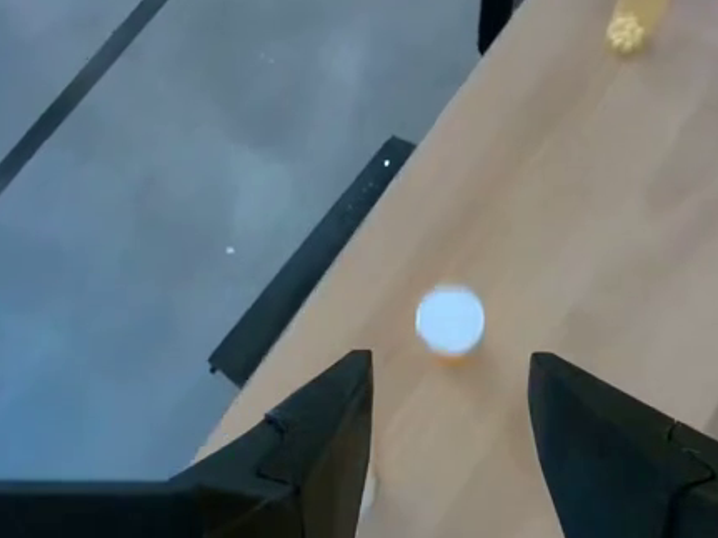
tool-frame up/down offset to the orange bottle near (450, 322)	down: 3 centimeters
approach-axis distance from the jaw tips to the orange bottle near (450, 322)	10 centimeters
